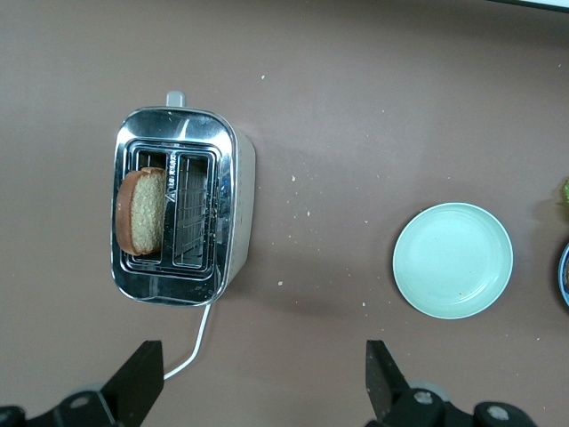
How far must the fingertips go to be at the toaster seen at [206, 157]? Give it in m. about 0.306 m
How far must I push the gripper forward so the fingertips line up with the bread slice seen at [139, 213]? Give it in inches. about 9.5 in
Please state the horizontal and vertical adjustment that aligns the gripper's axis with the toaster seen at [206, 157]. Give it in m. 0.089 m left, 0.112 m up
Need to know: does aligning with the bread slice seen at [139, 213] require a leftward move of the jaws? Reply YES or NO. YES
